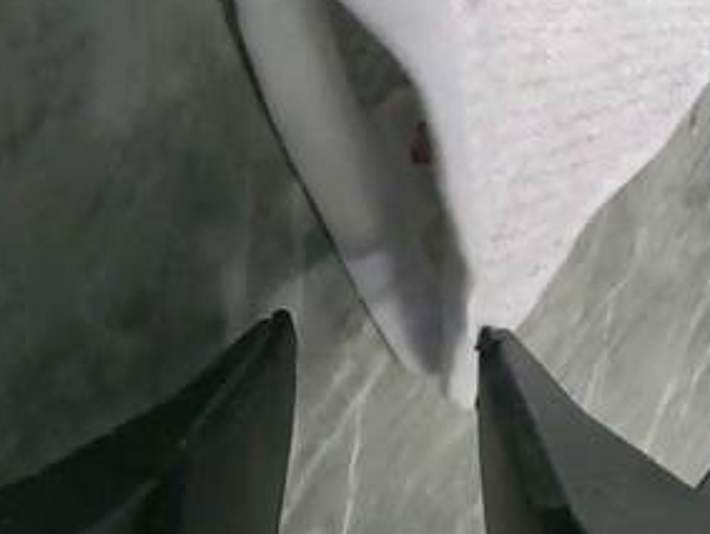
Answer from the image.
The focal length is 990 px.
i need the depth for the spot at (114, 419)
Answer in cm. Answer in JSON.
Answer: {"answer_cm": 14.3}
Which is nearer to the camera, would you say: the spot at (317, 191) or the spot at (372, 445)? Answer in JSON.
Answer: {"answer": "spot at (317, 191)"}
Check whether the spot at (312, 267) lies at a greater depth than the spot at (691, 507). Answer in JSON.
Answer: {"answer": true}
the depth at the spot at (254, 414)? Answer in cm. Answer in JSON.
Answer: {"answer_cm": 11.7}
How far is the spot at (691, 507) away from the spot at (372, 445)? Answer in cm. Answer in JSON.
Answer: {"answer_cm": 12.5}
